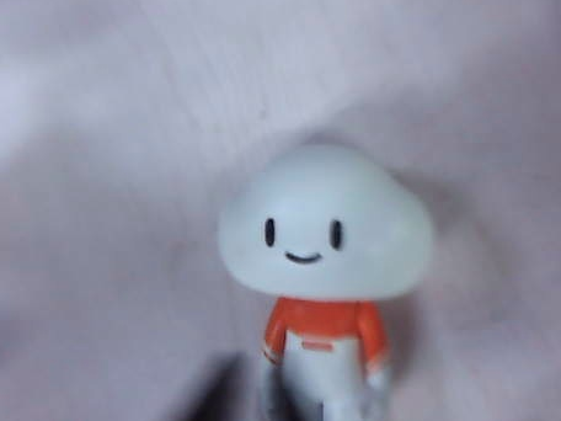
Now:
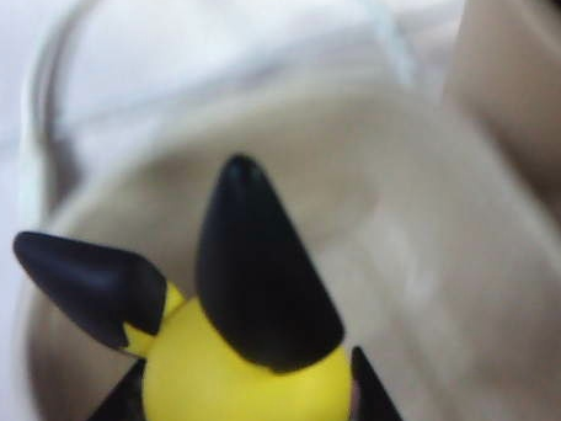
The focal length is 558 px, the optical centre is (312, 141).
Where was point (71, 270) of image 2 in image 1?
moved
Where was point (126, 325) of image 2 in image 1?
moved
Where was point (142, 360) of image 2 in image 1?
on the gripper
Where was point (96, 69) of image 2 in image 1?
out of view
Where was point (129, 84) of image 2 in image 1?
out of view
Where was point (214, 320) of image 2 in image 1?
on the gripper
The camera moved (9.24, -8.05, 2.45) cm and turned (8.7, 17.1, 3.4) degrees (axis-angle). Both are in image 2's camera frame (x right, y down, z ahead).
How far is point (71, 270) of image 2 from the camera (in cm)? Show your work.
Match in image 1: it moved, so can't triangulate
Depth ≈ 9.1 cm
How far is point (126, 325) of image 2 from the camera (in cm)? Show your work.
Match in image 1: it moved, so can't triangulate
Depth ≈ 8.9 cm
